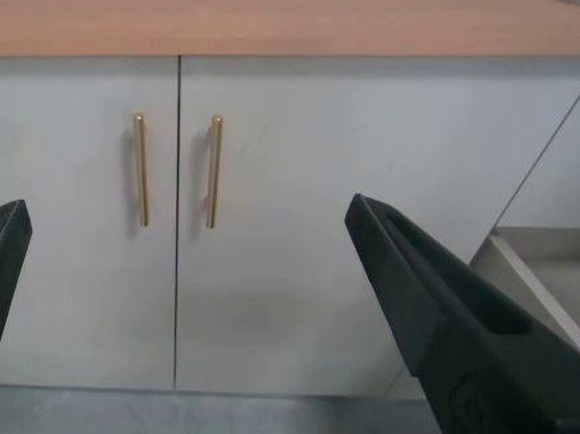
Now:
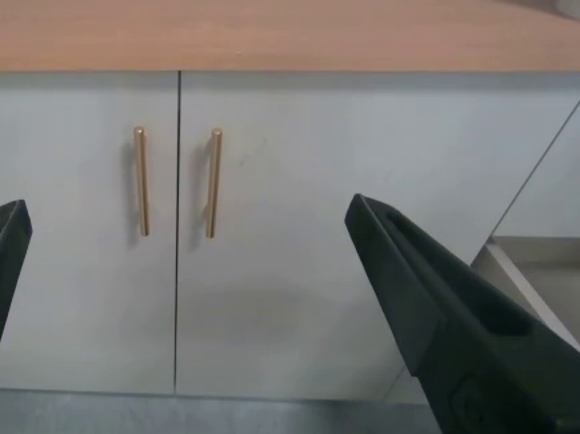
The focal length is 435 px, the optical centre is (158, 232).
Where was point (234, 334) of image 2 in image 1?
[234, 329]
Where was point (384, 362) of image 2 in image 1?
[384, 360]
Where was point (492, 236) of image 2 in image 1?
[495, 228]
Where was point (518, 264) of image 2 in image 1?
[521, 257]
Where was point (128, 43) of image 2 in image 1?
[128, 29]
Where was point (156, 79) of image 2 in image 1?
[156, 64]
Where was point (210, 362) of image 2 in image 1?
[210, 358]
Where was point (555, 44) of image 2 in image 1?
[560, 31]
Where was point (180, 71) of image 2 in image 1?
[180, 55]
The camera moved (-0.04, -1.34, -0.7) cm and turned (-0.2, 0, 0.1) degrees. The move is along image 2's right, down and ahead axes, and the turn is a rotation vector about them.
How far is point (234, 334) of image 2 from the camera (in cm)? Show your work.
Match in image 1: (234, 329)
Lens distortion: small
Without the rotation = (234, 329) rotated by (0.2, 0, -0.1) degrees = (234, 327)
Shift in y = 327 - 334 = -7 px, too small to triangulate
Depth ~ 73.2 cm
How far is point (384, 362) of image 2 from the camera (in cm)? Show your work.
Match in image 1: (384, 360)
Lens distortion: small
Without the rotation = (384, 360) rotated by (0.2, 0, -0.1) degrees = (384, 358)
Shift in y = 358 - 362 = -4 px, too small to triangulate
Depth ~ 77.5 cm
